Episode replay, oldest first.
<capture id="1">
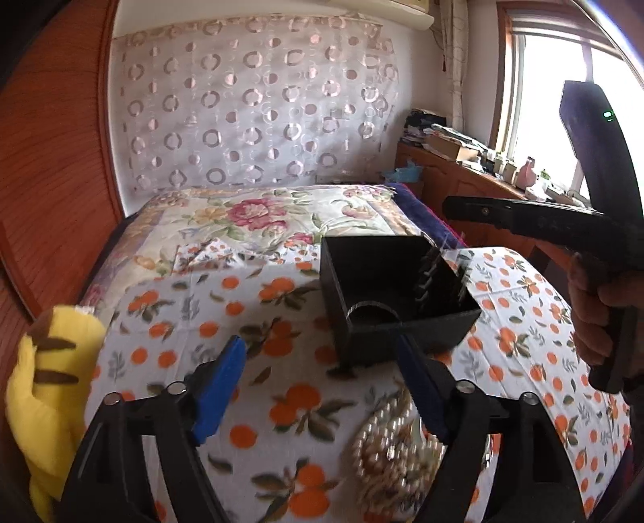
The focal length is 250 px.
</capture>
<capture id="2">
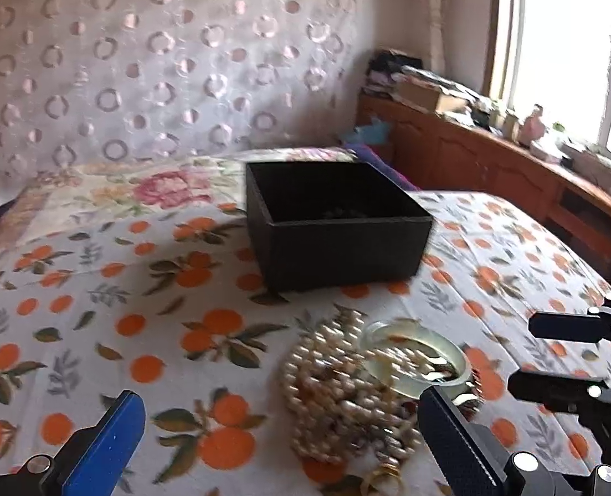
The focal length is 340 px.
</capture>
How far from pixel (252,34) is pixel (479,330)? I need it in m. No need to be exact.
2.1

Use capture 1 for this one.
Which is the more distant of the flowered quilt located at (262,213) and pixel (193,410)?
flowered quilt located at (262,213)

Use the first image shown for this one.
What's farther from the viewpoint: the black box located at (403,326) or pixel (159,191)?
pixel (159,191)

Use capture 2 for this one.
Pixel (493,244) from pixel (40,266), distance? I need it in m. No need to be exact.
0.5

